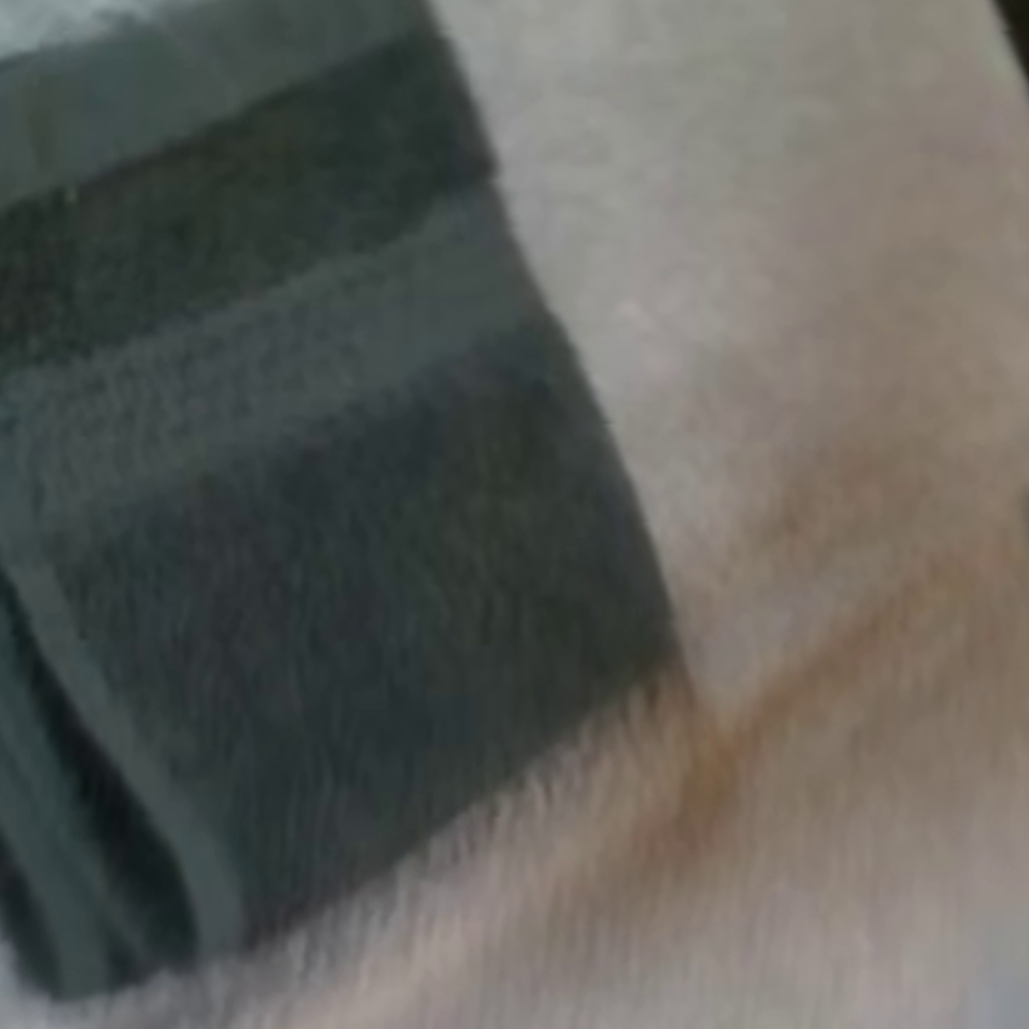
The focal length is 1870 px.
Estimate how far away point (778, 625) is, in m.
0.422
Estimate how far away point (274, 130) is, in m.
0.342
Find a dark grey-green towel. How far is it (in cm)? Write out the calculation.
Location: (176, 394)
Edges: (28, 56), (366, 877)
Size in pixels = √((366 − 28)² + (877 − 56)²) = 888 px
Physical size ≈ 15.0 cm
Distance from the camera = focal length × physical size / size in pixels = 1870 × 15.0 / 888 = 31.6 cm
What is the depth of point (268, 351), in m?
0.340
